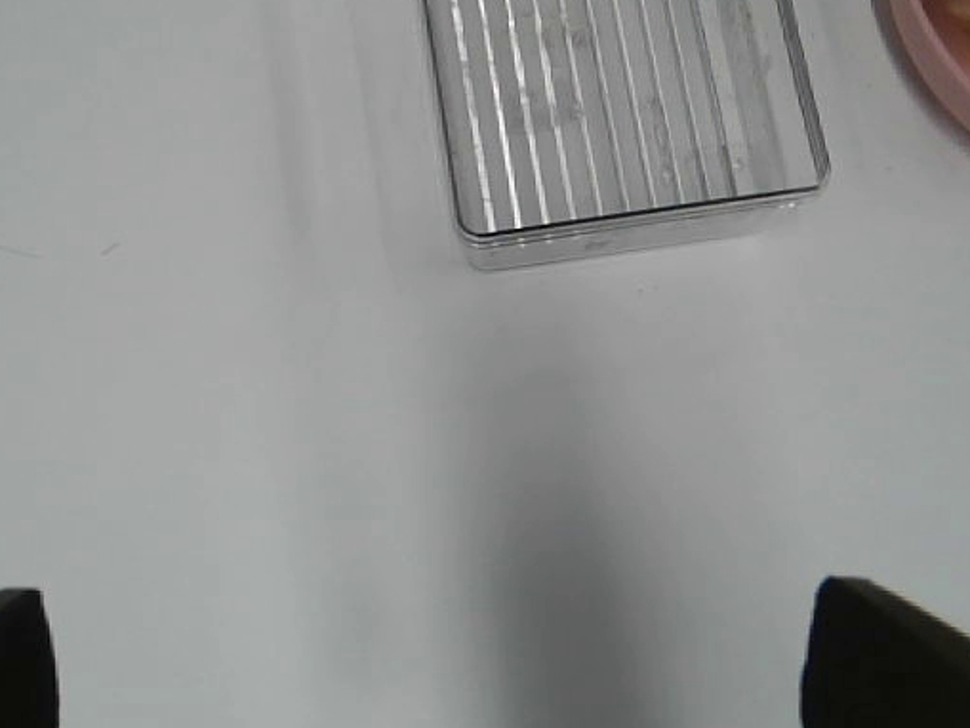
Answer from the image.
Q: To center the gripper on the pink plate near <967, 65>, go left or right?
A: Right
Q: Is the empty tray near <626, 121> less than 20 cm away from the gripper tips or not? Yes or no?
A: No
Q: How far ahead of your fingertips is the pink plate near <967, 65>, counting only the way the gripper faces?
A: Roughly 30.7 cm
